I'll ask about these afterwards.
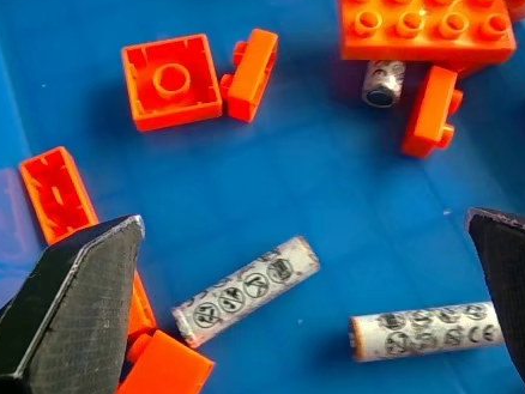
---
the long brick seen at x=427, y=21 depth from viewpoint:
17 centimetres.
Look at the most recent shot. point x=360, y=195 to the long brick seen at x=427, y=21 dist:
7 centimetres.
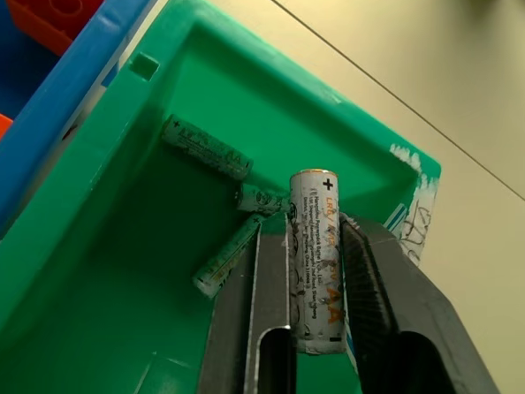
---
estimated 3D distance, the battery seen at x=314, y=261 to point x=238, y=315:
3 centimetres.
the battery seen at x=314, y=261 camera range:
9 centimetres.
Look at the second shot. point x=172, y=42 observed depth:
11 centimetres.
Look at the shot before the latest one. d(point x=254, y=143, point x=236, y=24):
5 centimetres.
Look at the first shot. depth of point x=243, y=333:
15 centimetres.
